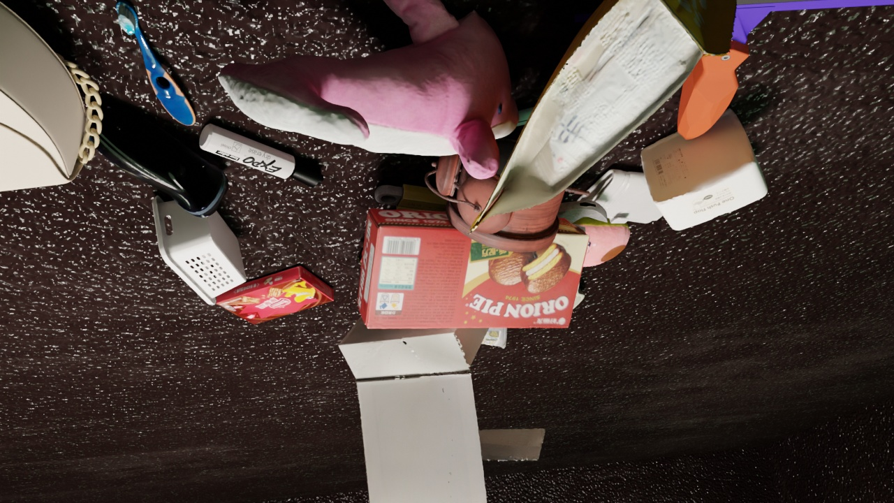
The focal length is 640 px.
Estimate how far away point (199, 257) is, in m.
0.676
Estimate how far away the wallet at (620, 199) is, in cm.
78.1
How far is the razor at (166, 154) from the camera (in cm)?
59.0
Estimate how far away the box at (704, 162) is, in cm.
71.3
